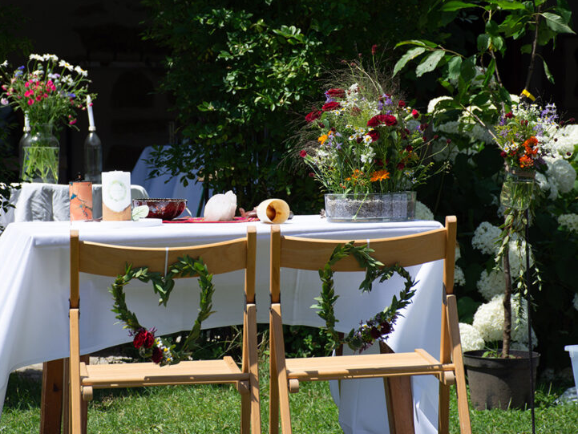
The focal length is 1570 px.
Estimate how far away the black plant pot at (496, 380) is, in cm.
702.0
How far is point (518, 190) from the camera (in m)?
5.871
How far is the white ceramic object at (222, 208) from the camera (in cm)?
548.4
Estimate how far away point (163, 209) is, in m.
5.566
